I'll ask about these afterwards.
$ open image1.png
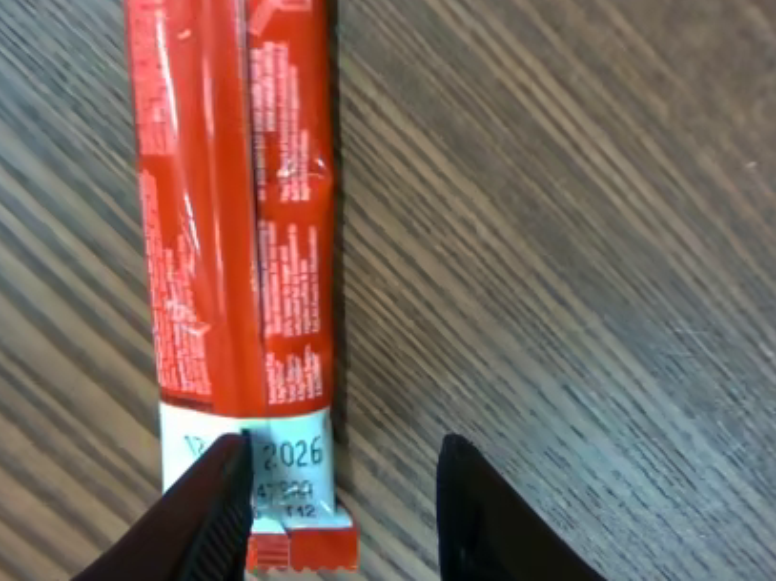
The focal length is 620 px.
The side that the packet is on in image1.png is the left.
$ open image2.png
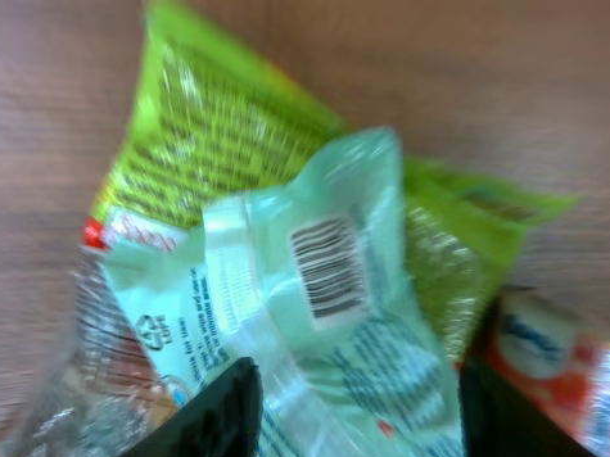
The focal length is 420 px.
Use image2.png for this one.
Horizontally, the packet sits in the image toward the right.
